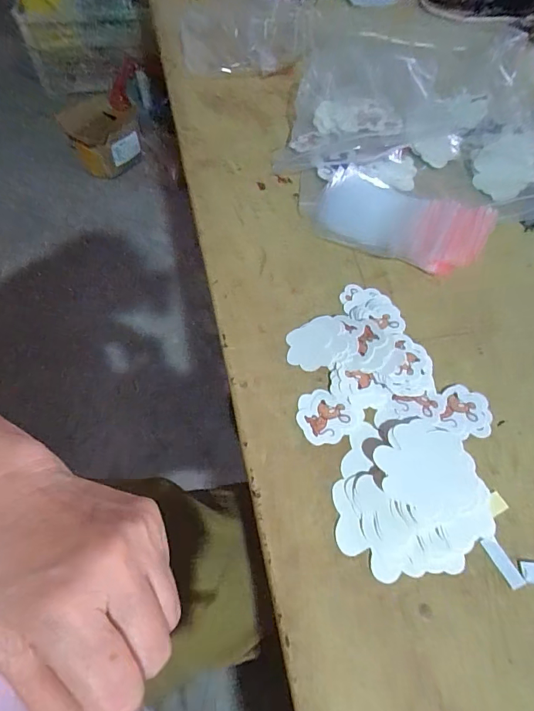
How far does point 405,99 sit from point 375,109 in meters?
0.036

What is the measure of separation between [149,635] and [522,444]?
25.8 cm

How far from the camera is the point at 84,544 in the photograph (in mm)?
179

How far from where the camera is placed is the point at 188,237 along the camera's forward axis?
142.3cm

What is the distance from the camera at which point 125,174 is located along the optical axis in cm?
151.0

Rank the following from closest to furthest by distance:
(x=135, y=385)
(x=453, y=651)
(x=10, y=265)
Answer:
(x=453, y=651), (x=135, y=385), (x=10, y=265)

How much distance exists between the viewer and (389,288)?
14.11 inches

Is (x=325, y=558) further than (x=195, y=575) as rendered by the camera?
No

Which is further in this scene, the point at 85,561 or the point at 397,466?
the point at 397,466

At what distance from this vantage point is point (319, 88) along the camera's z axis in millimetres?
487

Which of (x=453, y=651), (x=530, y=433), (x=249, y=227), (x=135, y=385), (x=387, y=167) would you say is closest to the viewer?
(x=453, y=651)

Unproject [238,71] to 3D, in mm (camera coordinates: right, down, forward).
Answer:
(-38, -377, 539)

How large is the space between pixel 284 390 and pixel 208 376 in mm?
874

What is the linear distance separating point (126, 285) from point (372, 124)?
1.073 metres

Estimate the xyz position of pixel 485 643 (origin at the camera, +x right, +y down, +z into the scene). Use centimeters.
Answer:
(11.6, 15.3, 22.0)

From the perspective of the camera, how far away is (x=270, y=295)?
348 millimetres

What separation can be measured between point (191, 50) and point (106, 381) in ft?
2.846

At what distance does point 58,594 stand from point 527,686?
0.765 ft

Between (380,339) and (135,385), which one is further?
(135,385)

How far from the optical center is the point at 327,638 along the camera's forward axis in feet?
0.716

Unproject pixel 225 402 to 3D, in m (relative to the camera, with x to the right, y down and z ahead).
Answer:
(-0.116, 0.129, 1.134)

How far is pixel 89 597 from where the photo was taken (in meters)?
0.167

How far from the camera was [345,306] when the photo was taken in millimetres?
341
